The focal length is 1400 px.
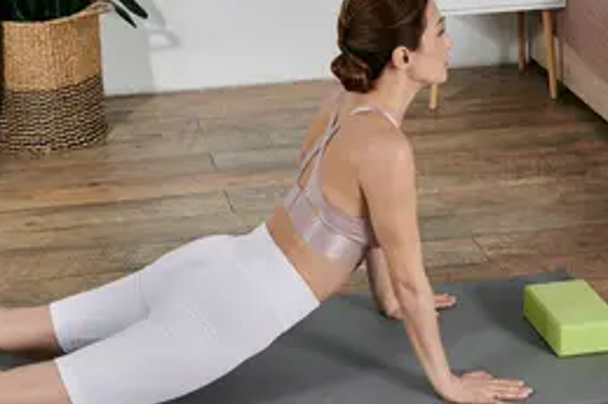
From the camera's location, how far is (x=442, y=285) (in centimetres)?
321

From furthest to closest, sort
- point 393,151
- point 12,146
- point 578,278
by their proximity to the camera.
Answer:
point 12,146 > point 578,278 > point 393,151

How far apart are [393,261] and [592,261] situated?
1.01 m

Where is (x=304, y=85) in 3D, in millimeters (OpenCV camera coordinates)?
(0, -392, 4706)

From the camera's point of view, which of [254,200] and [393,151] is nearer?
[393,151]

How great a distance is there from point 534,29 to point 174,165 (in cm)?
145

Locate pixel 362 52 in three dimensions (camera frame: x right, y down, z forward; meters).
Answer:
(0.10, -0.27, 2.48)

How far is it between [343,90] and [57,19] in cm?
158

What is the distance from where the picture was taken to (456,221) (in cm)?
358

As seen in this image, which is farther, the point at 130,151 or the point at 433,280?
the point at 130,151

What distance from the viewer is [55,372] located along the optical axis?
2.44 m

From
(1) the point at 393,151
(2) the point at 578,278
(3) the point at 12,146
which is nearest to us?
(1) the point at 393,151

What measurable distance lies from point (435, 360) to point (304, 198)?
39 centimetres

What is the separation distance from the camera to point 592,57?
4.14 meters

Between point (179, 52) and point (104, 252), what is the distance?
1355mm

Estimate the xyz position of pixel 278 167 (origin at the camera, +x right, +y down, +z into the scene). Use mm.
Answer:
(-73, -97, 3971)

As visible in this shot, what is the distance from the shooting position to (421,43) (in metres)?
2.47

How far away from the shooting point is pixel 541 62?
4.71m

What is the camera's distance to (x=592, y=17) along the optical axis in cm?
415

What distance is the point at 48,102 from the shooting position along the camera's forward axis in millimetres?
4042

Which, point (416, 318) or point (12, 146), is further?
point (12, 146)

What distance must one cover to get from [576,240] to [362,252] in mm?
1048

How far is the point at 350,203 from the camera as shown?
251 centimetres
